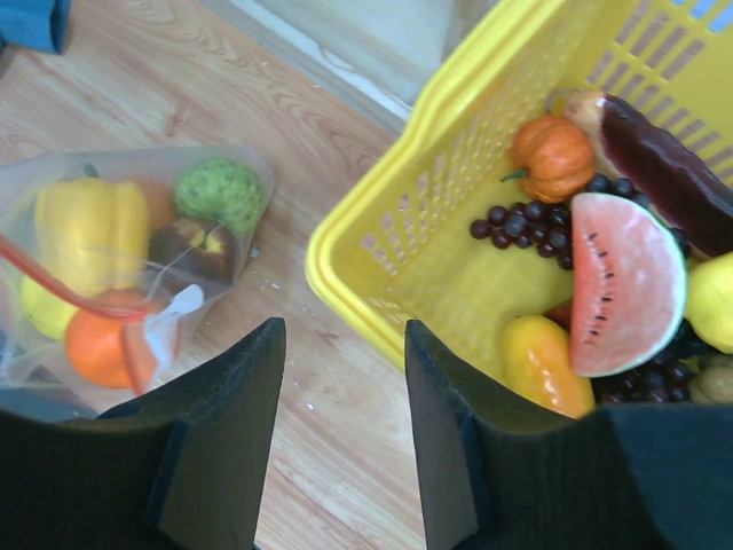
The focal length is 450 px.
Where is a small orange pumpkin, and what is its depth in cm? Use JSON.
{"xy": [551, 149], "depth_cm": 38.0}
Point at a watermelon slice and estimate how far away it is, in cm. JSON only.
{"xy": [630, 291], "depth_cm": 34.4}
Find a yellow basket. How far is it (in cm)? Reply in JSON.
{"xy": [495, 79], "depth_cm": 23.4}
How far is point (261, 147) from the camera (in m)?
0.474
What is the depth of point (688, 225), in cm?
40.0
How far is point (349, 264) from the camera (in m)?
0.255
